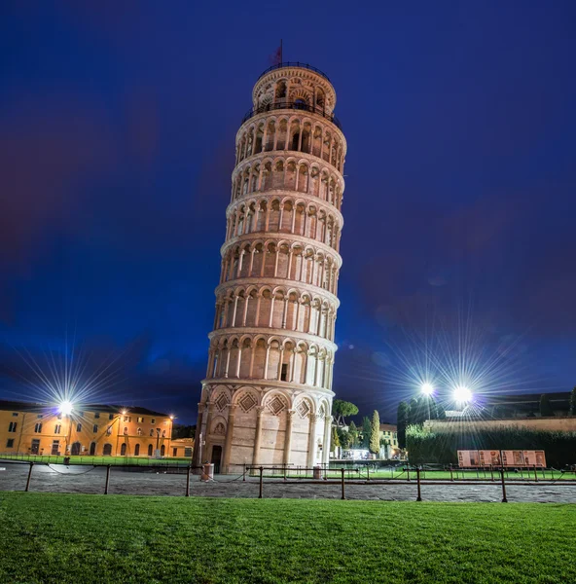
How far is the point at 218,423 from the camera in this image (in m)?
38.7

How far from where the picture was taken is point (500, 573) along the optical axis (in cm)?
707

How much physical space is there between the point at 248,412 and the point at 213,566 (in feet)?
102

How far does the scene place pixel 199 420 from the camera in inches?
1599

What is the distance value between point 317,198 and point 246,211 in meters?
6.88

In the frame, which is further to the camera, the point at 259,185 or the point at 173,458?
the point at 173,458

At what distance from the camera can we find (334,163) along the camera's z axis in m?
48.2

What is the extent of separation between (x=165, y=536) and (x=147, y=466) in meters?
33.6

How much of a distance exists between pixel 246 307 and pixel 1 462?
2648 cm

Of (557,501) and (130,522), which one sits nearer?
(130,522)

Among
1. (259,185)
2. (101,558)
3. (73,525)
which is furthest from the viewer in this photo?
(259,185)

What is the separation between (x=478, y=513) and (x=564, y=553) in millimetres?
3967

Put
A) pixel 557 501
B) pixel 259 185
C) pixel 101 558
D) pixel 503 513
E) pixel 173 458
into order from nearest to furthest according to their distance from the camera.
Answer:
1. pixel 101 558
2. pixel 503 513
3. pixel 557 501
4. pixel 259 185
5. pixel 173 458

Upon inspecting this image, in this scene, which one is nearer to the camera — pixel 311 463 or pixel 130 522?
pixel 130 522

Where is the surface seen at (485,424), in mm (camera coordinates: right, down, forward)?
(20024, 13497, 47469)

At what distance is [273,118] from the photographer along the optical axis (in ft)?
152

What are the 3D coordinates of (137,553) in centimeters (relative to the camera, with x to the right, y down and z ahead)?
(-257, 446, 798)

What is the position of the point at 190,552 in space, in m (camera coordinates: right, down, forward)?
(-1.69, 4.51, 8.09)

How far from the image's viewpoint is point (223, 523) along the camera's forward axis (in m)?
10.4

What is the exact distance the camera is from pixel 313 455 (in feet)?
126

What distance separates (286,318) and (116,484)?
72.1 feet

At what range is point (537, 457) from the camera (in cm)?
3688

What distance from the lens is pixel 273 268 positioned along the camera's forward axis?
41781 mm
